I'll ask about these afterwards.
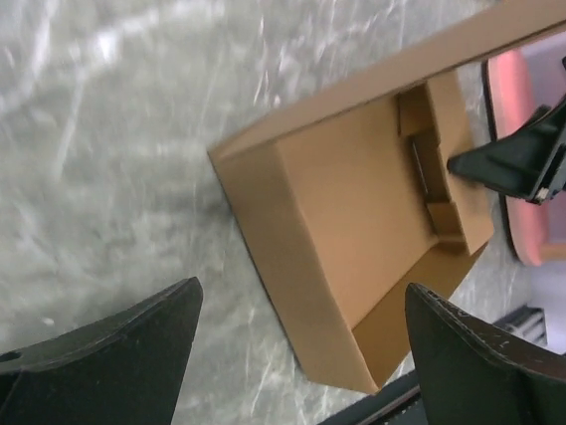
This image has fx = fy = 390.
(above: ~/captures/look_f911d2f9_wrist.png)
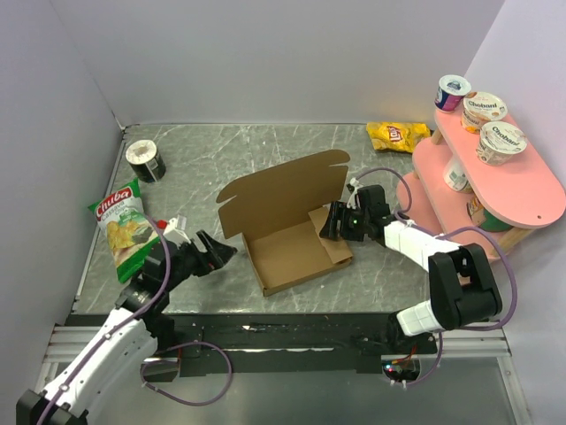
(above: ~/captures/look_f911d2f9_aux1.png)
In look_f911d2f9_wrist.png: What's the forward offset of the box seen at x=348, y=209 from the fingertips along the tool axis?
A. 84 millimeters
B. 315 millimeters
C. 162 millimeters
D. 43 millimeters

C

